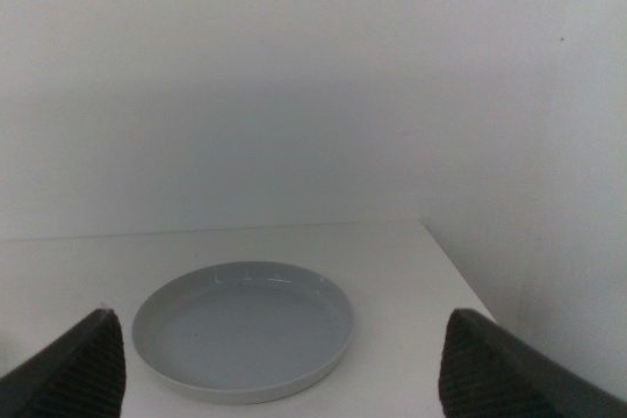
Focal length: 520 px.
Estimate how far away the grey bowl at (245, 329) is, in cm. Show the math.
True span ≈ 18.1 cm
Opposite edges: (132, 332), (353, 332)
Span in pixels = 353 − 132 = 221 px
Distance from the camera = focal length × true span ÷ span in pixels = 520 × 18.1 ÷ 221 = 42.6 cm
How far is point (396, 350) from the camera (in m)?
0.430
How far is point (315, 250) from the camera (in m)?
0.602
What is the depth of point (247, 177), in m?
0.645
